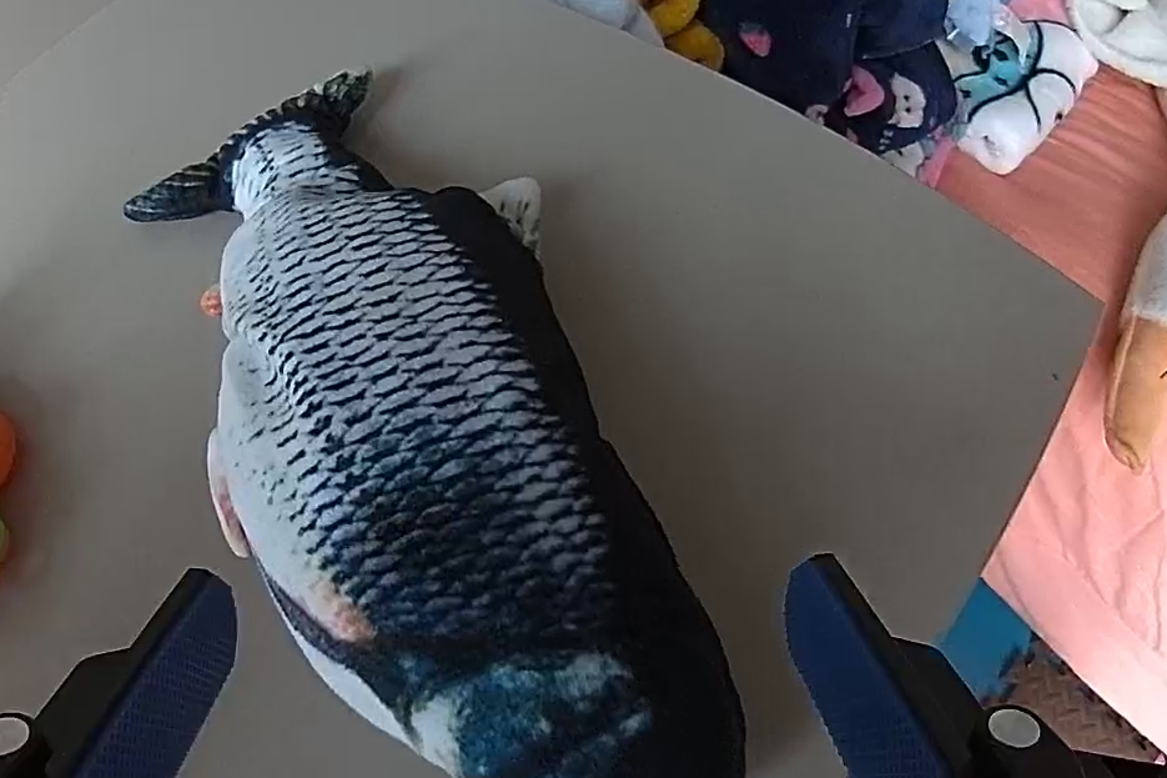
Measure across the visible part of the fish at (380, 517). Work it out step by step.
Physical span ~ 7.6 cm
Edge pixels: (257, 567), (598, 431)
Span in pixels = sqrt((598 - 257)**2 + (567 - 431)**2) = 367 px
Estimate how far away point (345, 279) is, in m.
0.165
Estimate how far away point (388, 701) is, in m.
0.132
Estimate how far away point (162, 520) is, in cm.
19.8
